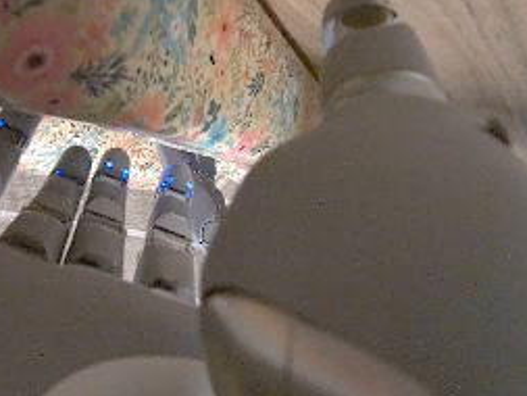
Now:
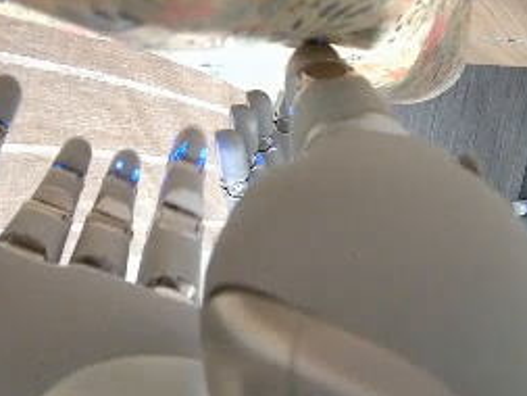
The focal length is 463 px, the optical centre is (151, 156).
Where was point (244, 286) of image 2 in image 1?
on the gripper
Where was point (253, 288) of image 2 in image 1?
on the gripper
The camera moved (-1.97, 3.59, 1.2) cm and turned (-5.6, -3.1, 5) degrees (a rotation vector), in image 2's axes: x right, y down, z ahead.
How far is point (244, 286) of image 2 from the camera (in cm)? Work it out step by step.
In image 1: it moves with the camera, so can't triangulate
Depth ≈ 5.3 cm
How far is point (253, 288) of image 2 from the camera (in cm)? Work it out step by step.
In image 1: it moves with the camera, so can't triangulate
Depth ≈ 5.2 cm
